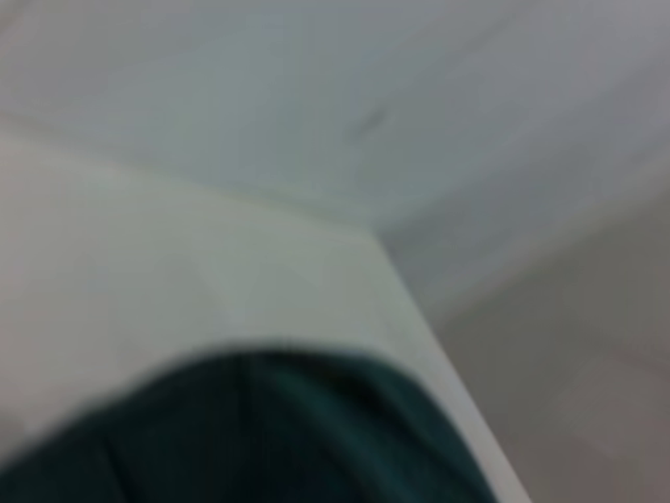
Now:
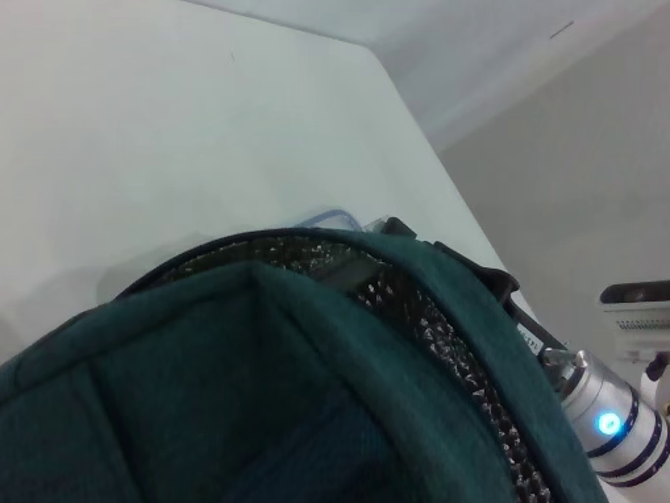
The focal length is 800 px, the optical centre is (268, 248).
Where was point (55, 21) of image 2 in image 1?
[117, 207]
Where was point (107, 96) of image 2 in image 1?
[154, 269]
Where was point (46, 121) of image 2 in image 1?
[107, 287]
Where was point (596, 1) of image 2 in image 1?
[571, 206]
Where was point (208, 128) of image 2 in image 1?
[233, 299]
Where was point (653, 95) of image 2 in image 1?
[629, 290]
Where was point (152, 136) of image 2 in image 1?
[188, 303]
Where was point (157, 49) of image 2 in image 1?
[193, 232]
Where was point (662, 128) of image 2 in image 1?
[640, 321]
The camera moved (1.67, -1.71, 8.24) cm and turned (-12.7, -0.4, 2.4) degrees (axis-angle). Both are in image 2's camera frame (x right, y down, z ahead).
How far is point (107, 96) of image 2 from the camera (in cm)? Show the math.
Same point in image 1: (154, 269)
Lens distortion: small
Corrected for the turn = (154, 269) rotated by (12.7, 0.4, -2.4) degrees = (155, 95)
Parallax in x = 155 - 107 = 48 px
Pixels from centre = 155 - 268 = -113 px
Depth = (focal length · move right - pixels from centre · move ahead) / parallax = (800 · 1.67 - (-113) · 8.24) / 48 = (1336 - (-931.12)) / 48 = 2267.12 / 48 = 47.2 cm
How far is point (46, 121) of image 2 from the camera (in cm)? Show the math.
Same point in image 1: (107, 287)
Lens distortion: small
Corrected for the turn = (107, 287) rotated by (12.7, 0.4, -2.4) degrees = (109, 115)
Parallax in x = 109 - 46 = 63 px
Pixels from centre = 109 - 268 = -159 px
Depth = (focal length · move right - pixels from centre · move ahead) / parallax = (800 · 1.67 - (-159) · 8.24) / 63 = (1336 - (-1310.16)) / 63 = 2646.16 / 63 = 42.0 cm
